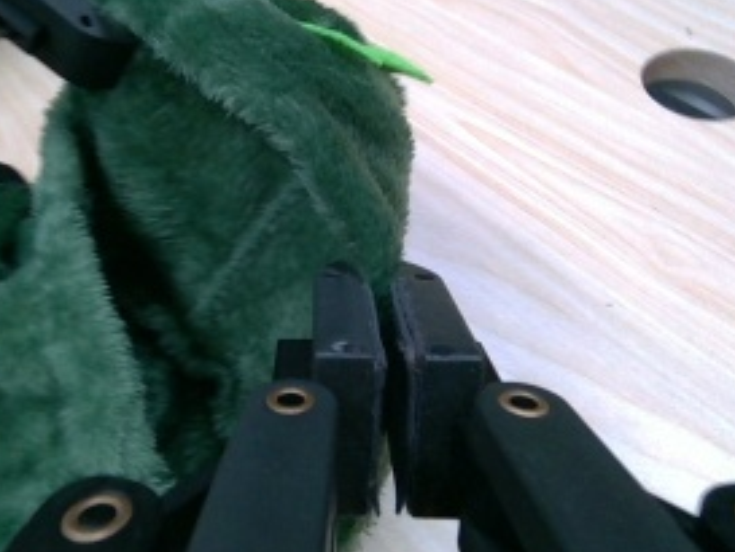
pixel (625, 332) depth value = 21.4 centimetres
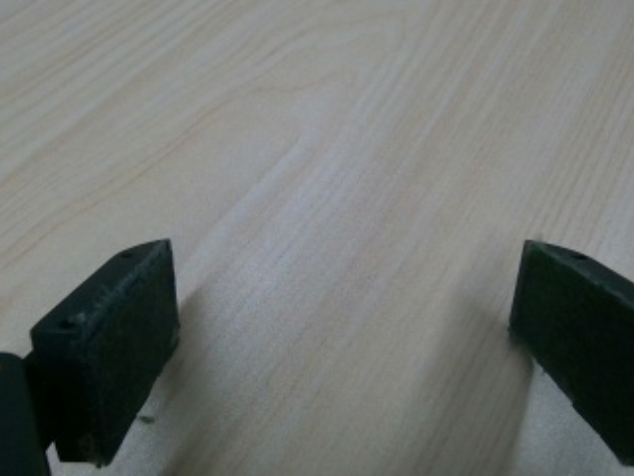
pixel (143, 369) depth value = 7.4 centimetres
